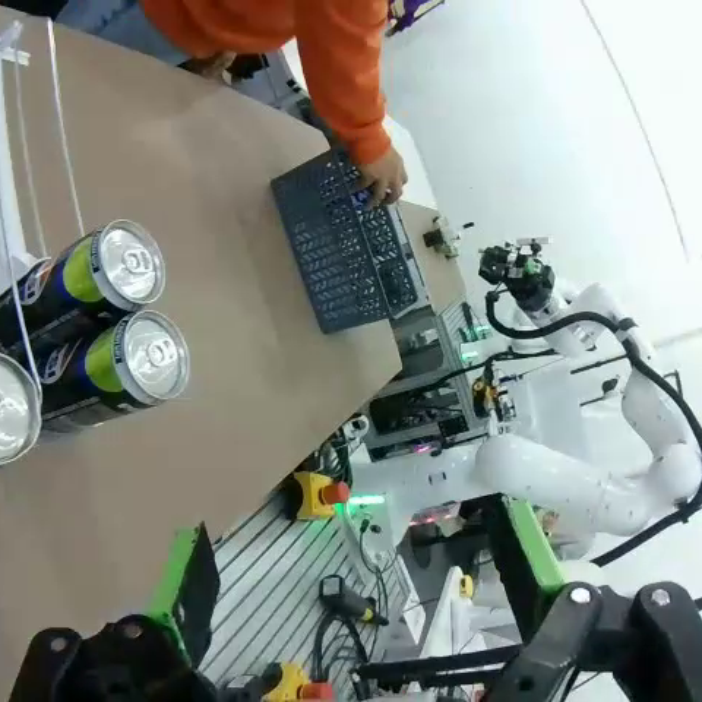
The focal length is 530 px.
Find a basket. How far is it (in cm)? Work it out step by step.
Location: (347, 244)
Endpoints: (316, 157), (373, 320)
Apparent size = √((373 - 316)² + (320 - 157)²) = 173 px
True size ≈ 27.8 cm
Depth = focal length × true size / apparent size = 530 × 27.8 / 173 = 85.2 cm
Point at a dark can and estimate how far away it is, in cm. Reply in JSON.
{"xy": [119, 372], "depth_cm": 27.9}
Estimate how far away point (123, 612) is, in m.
0.381
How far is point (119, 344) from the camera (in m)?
0.281
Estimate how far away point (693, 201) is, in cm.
321.8
